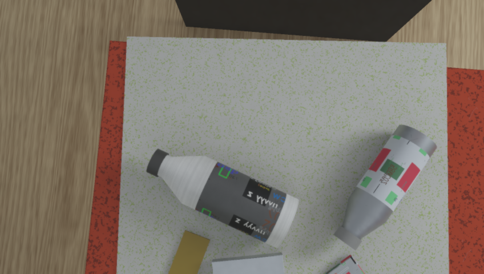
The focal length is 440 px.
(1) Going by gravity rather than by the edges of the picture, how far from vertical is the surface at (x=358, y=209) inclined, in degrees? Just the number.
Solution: 48
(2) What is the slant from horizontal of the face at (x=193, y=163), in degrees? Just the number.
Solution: 47
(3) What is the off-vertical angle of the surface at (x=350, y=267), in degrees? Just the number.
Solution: 90
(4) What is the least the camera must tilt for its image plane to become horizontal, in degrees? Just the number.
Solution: 4
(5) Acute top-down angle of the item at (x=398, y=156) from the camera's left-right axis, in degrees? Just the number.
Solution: 54
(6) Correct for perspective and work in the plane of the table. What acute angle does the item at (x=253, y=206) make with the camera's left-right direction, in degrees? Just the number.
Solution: 25
